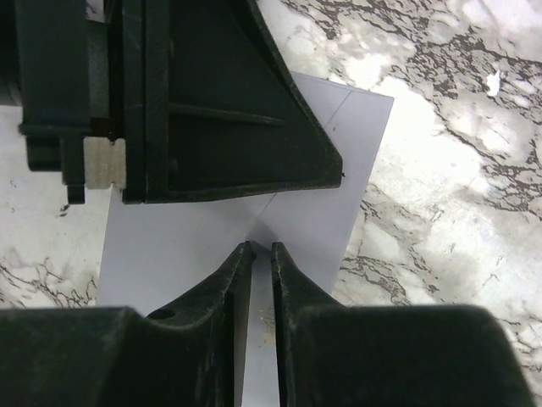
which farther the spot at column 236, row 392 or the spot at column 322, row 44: the spot at column 322, row 44
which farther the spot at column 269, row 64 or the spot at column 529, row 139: the spot at column 529, row 139
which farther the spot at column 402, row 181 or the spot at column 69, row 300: the spot at column 69, row 300
